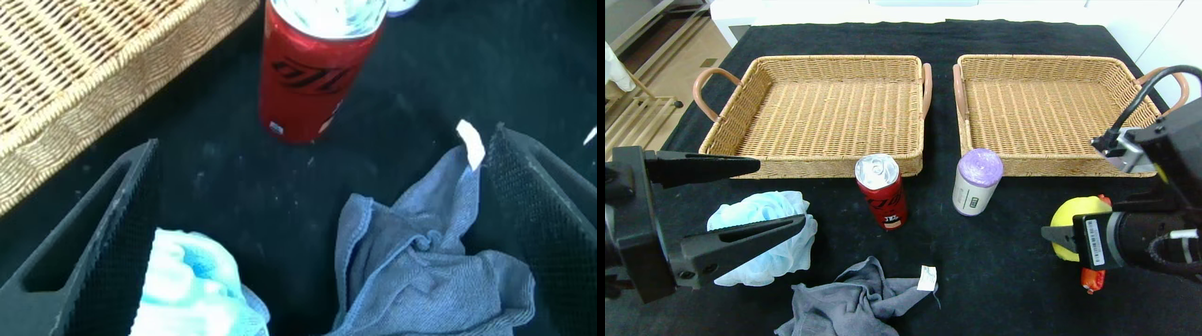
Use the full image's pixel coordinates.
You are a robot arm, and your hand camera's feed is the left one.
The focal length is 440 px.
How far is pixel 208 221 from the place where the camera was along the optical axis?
0.995ft

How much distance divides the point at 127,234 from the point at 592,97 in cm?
40.8

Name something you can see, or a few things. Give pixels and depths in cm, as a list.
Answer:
- pouf (191, 328): 20.0 cm
- grey cloth (435, 288): 26.6 cm
- can (320, 42): 19.3 cm

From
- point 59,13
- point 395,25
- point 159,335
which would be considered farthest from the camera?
point 395,25

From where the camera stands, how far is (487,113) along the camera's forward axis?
0.355m

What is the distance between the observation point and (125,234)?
0.093 metres

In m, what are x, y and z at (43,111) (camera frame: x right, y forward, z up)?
(-0.141, 0.240, 0.031)

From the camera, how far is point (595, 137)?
36.5 centimetres

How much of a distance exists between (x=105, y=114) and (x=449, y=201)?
0.242 metres

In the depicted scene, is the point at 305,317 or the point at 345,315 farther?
the point at 305,317

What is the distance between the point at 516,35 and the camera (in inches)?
14.91

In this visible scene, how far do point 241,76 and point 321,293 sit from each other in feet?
0.556

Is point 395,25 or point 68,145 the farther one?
point 395,25

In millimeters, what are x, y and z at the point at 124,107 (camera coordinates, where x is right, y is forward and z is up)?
(-121, 303, 42)

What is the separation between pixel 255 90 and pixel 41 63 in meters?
0.154

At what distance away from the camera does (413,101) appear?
348 mm

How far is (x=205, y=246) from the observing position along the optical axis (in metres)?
0.228

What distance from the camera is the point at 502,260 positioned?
29.3 cm
